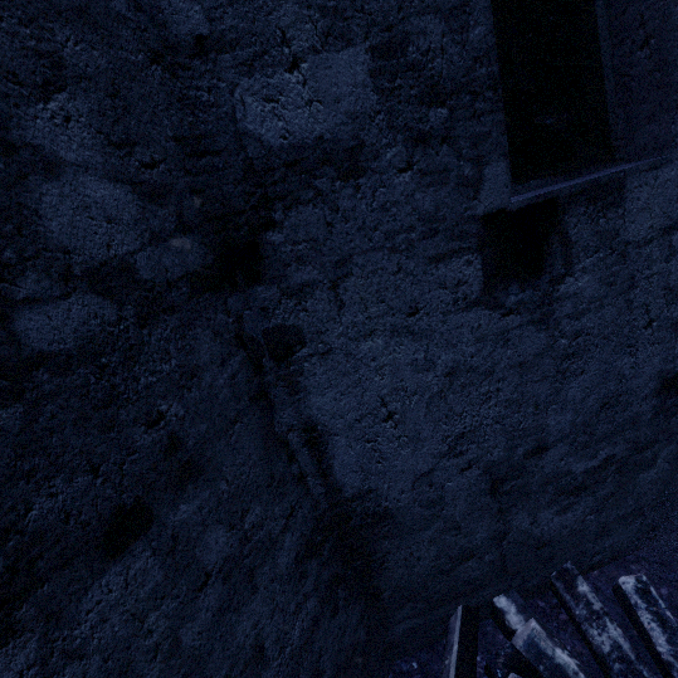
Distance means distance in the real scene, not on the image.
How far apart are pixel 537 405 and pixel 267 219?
1954 millimetres

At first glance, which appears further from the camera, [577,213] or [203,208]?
[577,213]

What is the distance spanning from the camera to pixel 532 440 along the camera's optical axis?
8.35ft

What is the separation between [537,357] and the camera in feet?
7.91

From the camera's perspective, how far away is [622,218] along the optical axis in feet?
7.58

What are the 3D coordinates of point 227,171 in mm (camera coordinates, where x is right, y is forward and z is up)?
(-500, 1880, 748)

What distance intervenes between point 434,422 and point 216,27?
217cm

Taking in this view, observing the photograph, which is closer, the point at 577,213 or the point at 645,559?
the point at 577,213

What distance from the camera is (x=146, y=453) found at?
4.76ft

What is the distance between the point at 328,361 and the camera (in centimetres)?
217

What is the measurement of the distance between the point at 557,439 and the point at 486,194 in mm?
1639

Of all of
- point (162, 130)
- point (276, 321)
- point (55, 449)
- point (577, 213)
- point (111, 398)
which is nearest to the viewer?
point (55, 449)

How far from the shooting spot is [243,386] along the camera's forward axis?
1.92 m

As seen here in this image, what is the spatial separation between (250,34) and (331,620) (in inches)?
117

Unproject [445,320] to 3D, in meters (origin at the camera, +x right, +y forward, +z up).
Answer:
(0.60, 2.24, 0.10)

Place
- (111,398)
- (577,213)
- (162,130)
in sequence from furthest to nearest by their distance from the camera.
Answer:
(577,213) > (162,130) > (111,398)

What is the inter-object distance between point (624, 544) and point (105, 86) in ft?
13.6

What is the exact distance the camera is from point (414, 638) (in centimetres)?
273

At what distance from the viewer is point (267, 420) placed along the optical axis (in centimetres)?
204

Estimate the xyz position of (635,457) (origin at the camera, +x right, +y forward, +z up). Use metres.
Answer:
(2.12, 2.75, -0.85)

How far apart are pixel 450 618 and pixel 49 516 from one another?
8.96 ft

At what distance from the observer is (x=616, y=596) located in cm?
267

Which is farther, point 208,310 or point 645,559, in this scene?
point 645,559
